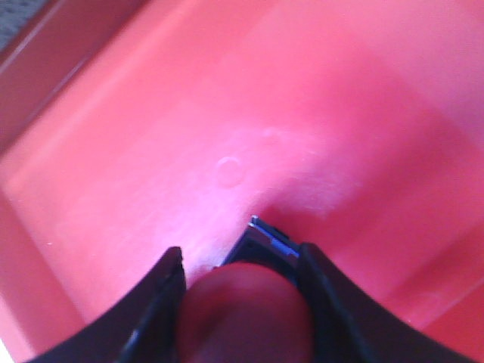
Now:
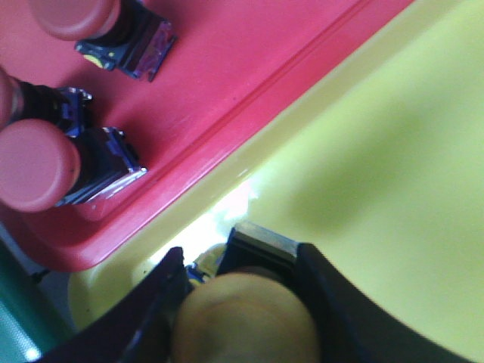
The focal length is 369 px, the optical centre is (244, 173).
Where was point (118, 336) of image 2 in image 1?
on the gripper
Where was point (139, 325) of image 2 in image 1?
on the gripper
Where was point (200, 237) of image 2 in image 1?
out of view
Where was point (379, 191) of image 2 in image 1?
out of view
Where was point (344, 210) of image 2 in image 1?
out of view
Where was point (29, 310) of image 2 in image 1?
out of view
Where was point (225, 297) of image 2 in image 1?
moved
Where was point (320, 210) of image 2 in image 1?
out of view
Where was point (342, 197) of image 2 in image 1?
out of view
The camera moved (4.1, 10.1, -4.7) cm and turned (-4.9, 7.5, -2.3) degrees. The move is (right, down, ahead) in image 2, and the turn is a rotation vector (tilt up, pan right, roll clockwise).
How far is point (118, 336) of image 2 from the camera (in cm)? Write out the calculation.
In image 1: it moves with the camera, so can't triangulate
Estimated depth ~ 6.9 cm
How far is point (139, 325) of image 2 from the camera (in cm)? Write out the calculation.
In image 1: it moves with the camera, so can't triangulate
Estimated depth ~ 7.3 cm
